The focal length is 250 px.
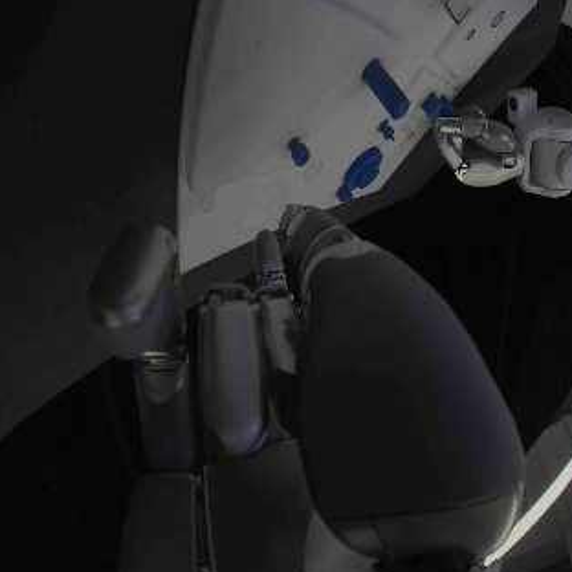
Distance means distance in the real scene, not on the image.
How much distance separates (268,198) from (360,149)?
117 millimetres

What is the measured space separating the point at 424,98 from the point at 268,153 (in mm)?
212

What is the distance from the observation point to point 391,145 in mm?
295

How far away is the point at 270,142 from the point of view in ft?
0.478

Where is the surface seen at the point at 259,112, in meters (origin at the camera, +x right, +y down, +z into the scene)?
(-0.016, -0.074, 0.121)

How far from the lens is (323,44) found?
4.14 inches

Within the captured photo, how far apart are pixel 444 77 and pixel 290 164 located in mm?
220

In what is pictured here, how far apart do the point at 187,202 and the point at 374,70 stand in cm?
14.3

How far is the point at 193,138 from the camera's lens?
112 mm

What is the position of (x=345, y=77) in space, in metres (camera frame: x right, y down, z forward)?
(0.034, -0.108, 0.134)

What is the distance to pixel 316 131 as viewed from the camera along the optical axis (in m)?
0.166

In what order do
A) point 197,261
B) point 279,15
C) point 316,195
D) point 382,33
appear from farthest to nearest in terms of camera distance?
1. point 316,195
2. point 197,261
3. point 382,33
4. point 279,15

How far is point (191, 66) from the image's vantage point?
92 mm

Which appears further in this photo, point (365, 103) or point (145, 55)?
point (365, 103)

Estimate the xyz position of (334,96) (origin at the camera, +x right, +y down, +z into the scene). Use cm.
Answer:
(2.9, -10.2, 14.4)

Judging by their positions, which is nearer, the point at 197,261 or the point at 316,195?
the point at 197,261

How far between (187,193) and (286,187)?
0.103m

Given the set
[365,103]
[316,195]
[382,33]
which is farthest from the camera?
[316,195]

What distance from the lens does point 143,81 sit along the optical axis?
0.090 m

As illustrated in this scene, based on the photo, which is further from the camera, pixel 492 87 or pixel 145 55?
pixel 492 87

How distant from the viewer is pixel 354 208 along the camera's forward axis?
0.436m

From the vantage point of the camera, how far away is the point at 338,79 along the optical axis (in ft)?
0.435
